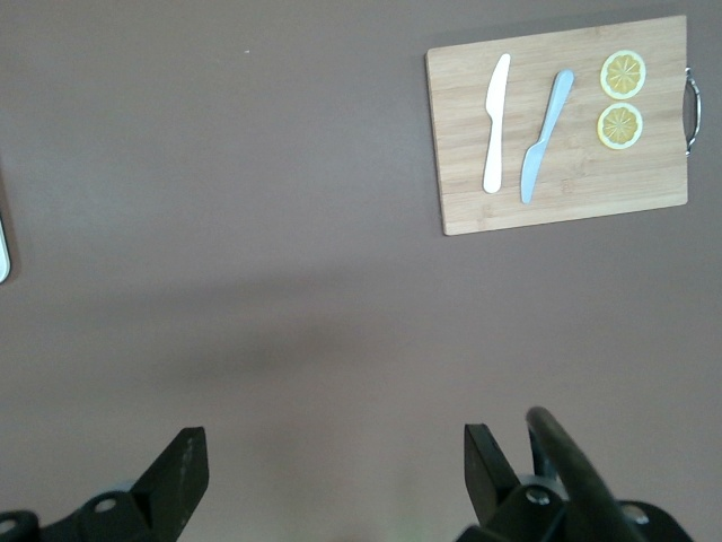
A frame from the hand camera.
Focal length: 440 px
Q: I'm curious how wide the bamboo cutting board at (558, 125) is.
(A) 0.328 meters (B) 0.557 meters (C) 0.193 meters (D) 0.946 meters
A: A
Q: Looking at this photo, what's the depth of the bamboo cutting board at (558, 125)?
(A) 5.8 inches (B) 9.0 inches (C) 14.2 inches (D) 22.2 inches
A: D
